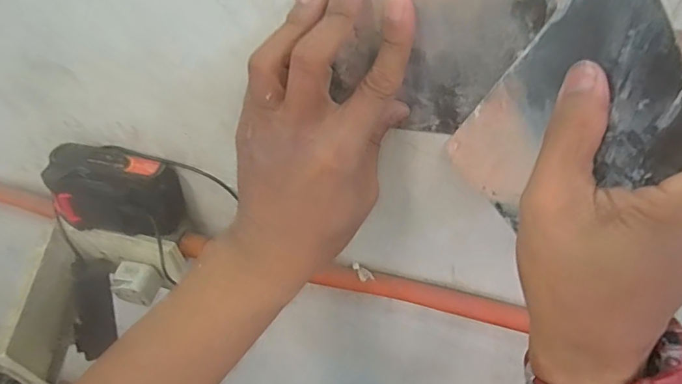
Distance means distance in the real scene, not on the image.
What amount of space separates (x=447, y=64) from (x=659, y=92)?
0.113m

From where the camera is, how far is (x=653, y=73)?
0.190m

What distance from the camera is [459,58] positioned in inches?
10.63

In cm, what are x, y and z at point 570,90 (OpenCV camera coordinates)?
(10.3, -4.5, 21.8)

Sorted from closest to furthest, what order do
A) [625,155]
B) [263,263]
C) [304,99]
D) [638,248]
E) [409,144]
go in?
[638,248] < [625,155] < [304,99] < [263,263] < [409,144]

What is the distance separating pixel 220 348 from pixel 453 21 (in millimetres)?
230

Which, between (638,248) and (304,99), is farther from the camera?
(304,99)

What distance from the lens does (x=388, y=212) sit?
0.379 meters

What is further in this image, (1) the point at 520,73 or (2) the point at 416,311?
(2) the point at 416,311

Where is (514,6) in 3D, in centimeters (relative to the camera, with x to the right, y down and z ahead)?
(8.5, -9.1, 24.0)

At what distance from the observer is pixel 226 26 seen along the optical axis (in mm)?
313

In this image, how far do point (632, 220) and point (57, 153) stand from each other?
0.449 m

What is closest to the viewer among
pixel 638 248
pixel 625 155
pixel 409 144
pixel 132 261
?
pixel 638 248

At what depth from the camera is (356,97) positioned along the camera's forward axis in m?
0.272

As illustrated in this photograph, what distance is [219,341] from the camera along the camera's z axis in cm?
29.6

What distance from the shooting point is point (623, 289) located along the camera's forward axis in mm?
193

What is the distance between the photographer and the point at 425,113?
0.999ft

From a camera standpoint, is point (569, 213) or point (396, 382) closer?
point (569, 213)

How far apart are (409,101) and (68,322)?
402 millimetres

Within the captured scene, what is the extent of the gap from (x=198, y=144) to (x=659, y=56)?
32.6cm

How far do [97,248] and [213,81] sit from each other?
0.241 m

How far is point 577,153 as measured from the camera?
20.8cm

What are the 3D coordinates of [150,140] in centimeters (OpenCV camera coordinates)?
(-16.5, -4.4, 42.4)
